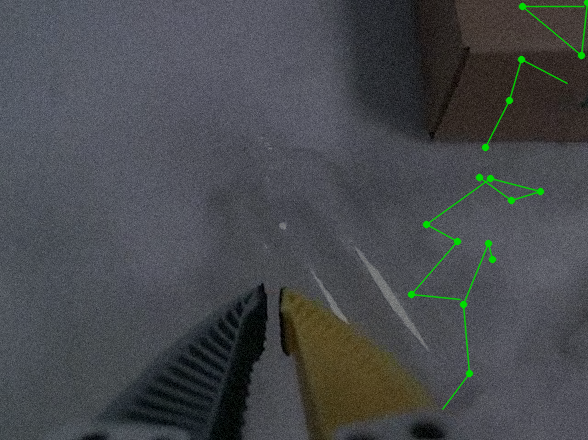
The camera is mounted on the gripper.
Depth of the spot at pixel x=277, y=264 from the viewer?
I'd say 16.6 centimeters.
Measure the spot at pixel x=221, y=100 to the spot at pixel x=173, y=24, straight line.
Roughly 5.3 centimeters.
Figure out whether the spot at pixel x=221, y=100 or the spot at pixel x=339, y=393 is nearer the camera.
The spot at pixel x=339, y=393 sits closer.
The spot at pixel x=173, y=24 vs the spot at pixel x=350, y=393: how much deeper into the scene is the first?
Looks like 12.1 centimeters.
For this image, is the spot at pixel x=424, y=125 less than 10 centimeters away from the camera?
no
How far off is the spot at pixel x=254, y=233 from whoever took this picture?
It's 17.1 centimeters away.
